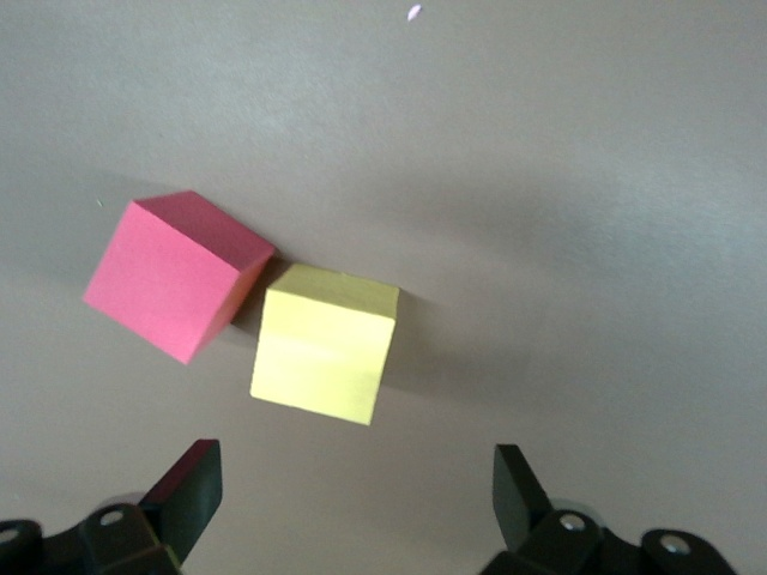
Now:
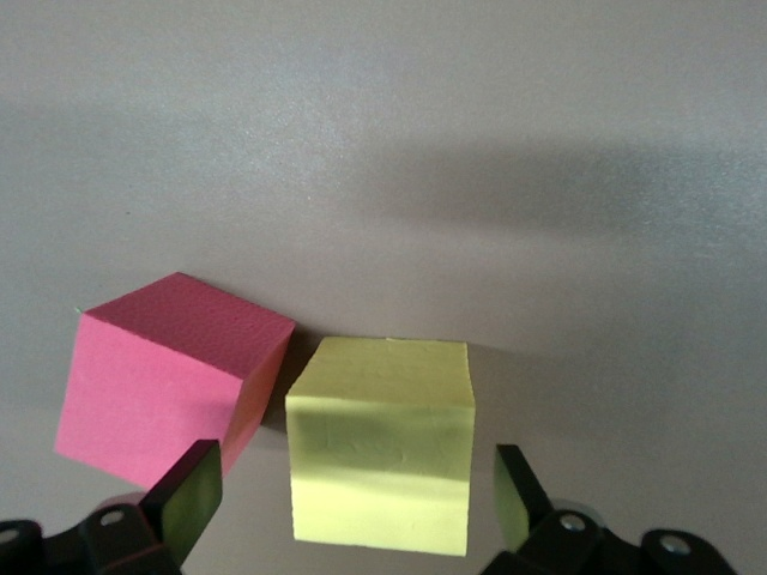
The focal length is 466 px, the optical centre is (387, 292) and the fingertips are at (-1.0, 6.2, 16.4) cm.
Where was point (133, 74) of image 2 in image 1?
[189, 29]
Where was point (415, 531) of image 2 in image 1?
[337, 400]
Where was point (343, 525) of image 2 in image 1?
[288, 388]
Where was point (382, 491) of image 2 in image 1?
[321, 366]
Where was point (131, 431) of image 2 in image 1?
[147, 295]
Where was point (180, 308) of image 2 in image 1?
[194, 215]
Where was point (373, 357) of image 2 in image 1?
[330, 281]
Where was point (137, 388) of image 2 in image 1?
[159, 264]
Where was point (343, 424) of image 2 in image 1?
[304, 314]
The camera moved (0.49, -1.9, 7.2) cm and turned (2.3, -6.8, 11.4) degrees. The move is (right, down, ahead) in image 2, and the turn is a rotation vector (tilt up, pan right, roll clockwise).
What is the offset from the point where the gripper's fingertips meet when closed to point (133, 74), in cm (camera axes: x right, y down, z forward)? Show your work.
Match in image 1: (189, 29)
Lens distortion: small
With the camera's turn undone = (189, 29) rotated by (-2.3, 6.8, -11.4) degrees = (212, 100)
Parallax in x = 212 - 133 = 79 px
Pixels from centre = 212 - 387 = -175 px
Depth = (focal length * move right - pixels from centre * move ahead) / parallax = (466 * 0.49 - (-175) * 7.2) / 79 = (228.34 - (-1260)) / 79 = 1488.34 / 79 = 18.8 cm
Right of the camera = (x - centre x) * depth / focal length = (133 - 387) * 18.8 / 466 = -10.2 cm
Down from the camera = (y - centre y) * depth / focal length = (74 - 292) * 18.8 / 466 = -8.8 cm
From the fingertips = (right, down, depth) - fingertips = (-10.2, -8.8, 18.8) - (-1.0, 6.2, 16.4) = (-9.2, -15.0, 2.4) cm
Would the fingertips close on that exact spot? no
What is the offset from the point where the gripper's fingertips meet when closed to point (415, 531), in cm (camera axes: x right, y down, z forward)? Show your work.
Match in image 1: (337, 400)
Lens distortion: small
With the camera's turn undone = (337, 400) rotated by (-2.3, 6.8, -11.4) degrees = (416, 422)
Parallax in y = 422 - 531 = -109 px
Pixels from centre = 422 - 292 = 130 px
Depth = (focal length * move down - pixels from centre * move ahead) / parallax = (466 * (-1.9) - 130 * 7.2) / (-109) = (-885.4 - 936) / (-109) = -1821.4 / (-109) = 16.7 cm
Right of the camera = (x - centre x) * depth / focal length = (415 - 387) * 16.7 / 466 = 1.0 cm
Down from the camera = (y - centre y) * depth / focal length = (531 - 292) * 16.7 / 466 = 8.6 cm
From the fingertips = (right, down, depth) - fingertips = (1.0, 8.6, 16.7) - (-1.0, 6.2, 16.4) = (2.0, 2.4, 0.3) cm
Would the fingertips close on that exact spot? no
